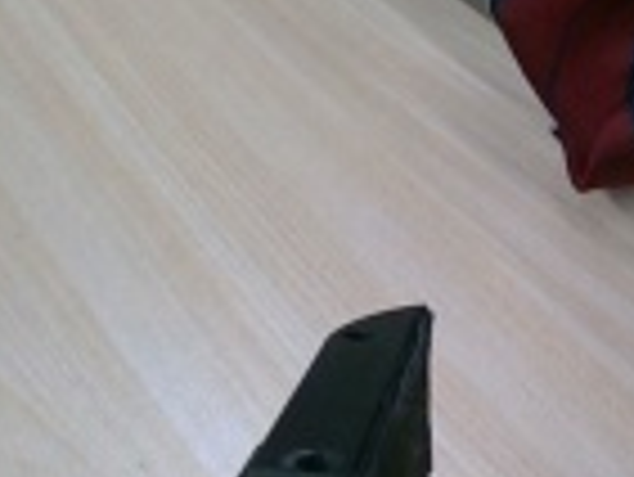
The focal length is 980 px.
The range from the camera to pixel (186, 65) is 287 millimeters.
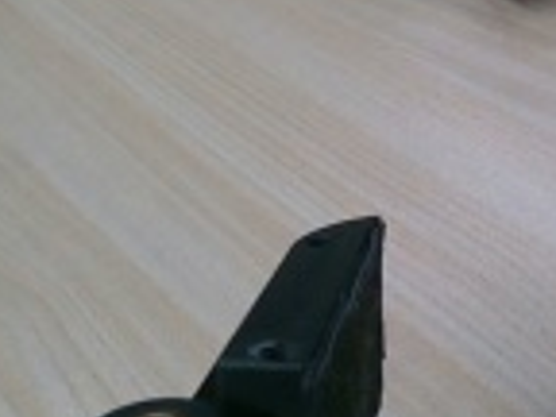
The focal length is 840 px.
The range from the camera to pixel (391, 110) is 202 millimeters.
